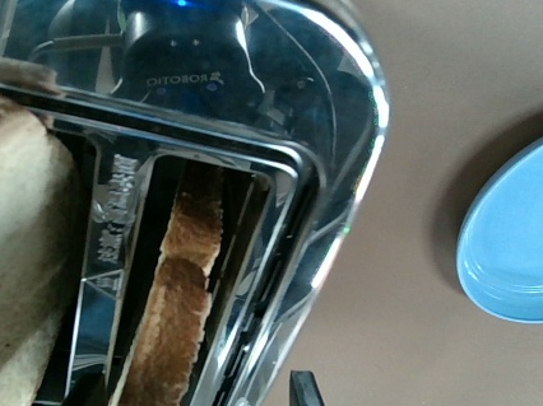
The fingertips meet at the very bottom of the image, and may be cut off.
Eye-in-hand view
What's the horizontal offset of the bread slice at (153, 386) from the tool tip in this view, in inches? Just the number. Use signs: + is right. -0.4
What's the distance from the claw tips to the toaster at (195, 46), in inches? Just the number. 4.4
